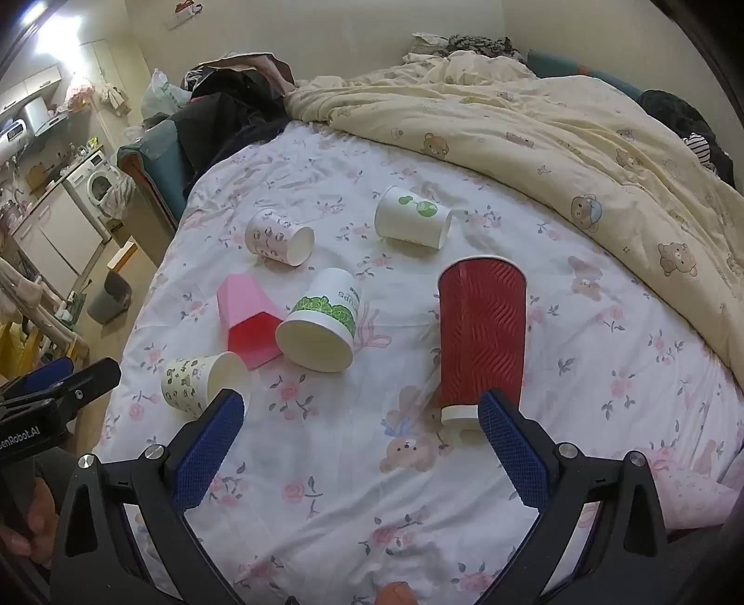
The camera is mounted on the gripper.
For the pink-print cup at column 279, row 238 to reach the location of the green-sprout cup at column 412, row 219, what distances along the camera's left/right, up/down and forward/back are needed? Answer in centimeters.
15.7 cm to the right, then 1.8 cm up, then 1.1 cm back
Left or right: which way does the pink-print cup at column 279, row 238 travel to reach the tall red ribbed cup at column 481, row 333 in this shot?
right
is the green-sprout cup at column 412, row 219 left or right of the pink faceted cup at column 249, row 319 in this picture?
right
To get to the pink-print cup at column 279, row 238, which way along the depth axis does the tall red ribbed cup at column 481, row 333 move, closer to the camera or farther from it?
farther
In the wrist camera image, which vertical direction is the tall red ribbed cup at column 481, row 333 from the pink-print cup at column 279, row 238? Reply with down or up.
down
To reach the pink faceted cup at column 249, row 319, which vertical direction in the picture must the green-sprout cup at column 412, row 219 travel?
down
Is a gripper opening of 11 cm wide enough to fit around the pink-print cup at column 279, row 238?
yes
